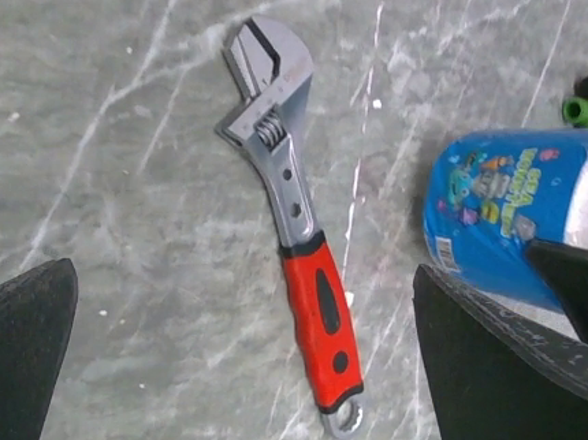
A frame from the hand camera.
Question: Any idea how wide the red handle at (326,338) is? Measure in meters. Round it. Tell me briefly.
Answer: The red handle at (326,338) measures 0.03 m across.

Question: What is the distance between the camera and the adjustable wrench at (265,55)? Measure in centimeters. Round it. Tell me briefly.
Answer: The distance from the camera to the adjustable wrench at (265,55) is 31 cm.

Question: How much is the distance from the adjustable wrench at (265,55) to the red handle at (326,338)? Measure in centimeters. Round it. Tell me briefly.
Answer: Straight-line distance, the adjustable wrench at (265,55) to the red handle at (326,338): 16 cm.

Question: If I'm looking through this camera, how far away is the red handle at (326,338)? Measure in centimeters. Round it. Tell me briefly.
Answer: In camera coordinates, the red handle at (326,338) has a depth of 34 cm.

